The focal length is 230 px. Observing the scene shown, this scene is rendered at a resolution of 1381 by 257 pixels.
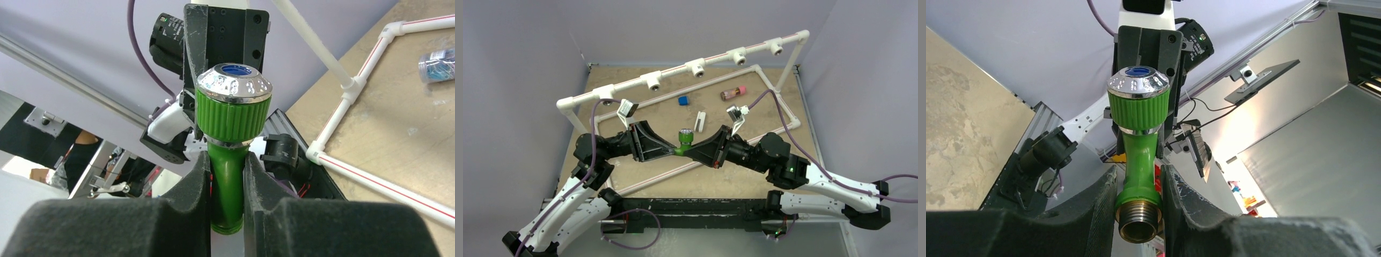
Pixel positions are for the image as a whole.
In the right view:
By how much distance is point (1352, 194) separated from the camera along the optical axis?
7.156ft

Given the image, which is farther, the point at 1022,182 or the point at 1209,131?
the point at 1209,131

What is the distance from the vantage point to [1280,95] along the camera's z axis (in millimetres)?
2758

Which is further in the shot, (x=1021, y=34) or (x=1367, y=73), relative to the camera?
(x=1367, y=73)

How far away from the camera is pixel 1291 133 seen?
2901mm

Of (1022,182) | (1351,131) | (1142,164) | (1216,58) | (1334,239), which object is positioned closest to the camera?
(1334,239)

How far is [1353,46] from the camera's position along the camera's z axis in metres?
2.459

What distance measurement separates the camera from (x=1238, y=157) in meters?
3.199

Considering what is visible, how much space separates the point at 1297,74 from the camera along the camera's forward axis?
262.1 centimetres

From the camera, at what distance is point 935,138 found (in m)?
0.435

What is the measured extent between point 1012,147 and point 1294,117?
10.535 ft

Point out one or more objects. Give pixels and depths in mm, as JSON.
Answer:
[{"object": "green tap", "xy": [1139, 161], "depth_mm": 136}]

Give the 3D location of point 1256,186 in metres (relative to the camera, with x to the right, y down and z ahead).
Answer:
(1.222, 0.686, 2.822)

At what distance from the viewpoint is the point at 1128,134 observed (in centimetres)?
13.9

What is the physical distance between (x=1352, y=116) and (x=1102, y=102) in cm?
306.6

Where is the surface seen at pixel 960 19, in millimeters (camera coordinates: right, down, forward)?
(-528, -300, 615)

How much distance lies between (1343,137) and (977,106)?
315.6 centimetres

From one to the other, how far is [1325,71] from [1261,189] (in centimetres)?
155.6
